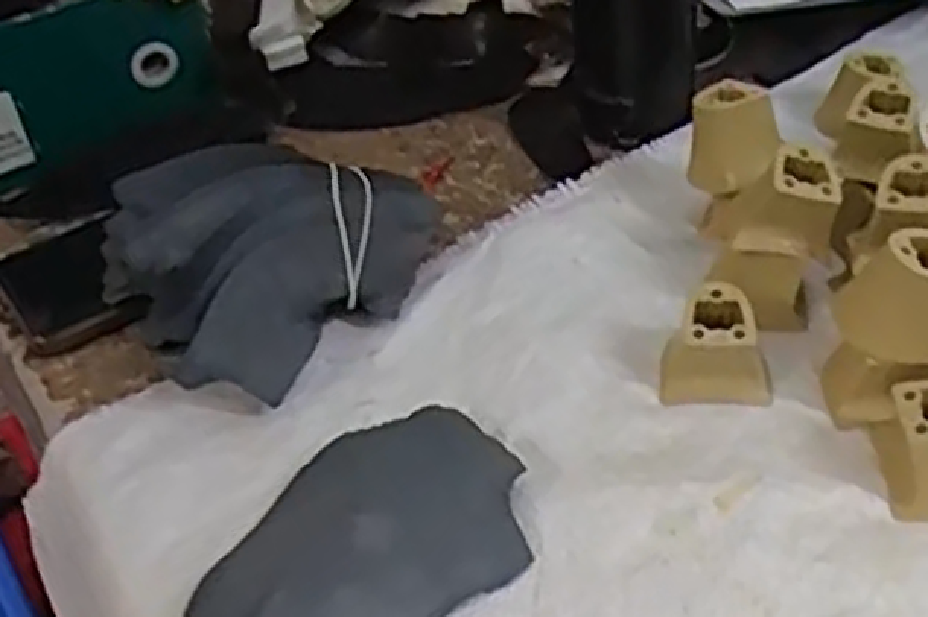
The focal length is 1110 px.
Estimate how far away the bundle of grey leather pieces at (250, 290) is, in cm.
48.8
